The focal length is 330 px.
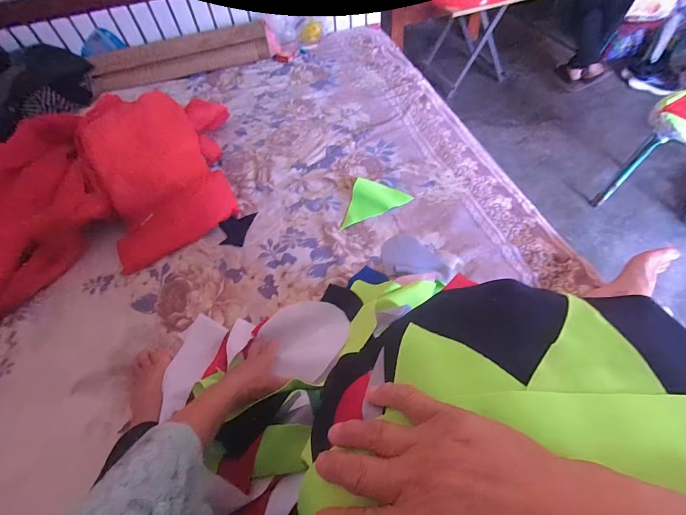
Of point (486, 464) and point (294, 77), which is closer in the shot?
point (486, 464)

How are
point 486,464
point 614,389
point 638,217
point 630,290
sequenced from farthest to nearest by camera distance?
1. point 638,217
2. point 630,290
3. point 614,389
4. point 486,464

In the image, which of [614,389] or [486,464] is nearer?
[486,464]

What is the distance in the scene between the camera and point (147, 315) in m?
0.62

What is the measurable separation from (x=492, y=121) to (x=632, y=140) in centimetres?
74.9

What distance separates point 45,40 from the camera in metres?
1.08

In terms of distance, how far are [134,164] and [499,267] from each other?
0.81 meters

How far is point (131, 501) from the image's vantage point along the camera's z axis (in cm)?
24.0

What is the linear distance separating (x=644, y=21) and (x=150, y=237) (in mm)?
2875

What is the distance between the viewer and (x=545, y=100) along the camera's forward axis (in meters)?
2.04

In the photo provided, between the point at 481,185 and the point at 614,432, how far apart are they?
2.306 feet

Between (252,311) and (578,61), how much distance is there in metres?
2.51

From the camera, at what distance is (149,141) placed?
739mm

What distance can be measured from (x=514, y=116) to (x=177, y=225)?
204.3 centimetres

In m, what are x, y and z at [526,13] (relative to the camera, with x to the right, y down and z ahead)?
(1.170, -1.553, 2.088)

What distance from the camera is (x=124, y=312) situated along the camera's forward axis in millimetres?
623

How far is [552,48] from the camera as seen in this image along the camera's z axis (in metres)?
2.12

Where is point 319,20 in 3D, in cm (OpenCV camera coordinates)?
(-8.8, -89.0, 123.1)

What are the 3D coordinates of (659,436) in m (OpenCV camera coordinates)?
(0.187, 0.106, 0.194)

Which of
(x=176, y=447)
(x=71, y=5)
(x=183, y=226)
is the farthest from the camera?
(x=71, y=5)

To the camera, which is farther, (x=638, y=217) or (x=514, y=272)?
(x=638, y=217)

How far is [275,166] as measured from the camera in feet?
2.91

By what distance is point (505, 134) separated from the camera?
190.5cm
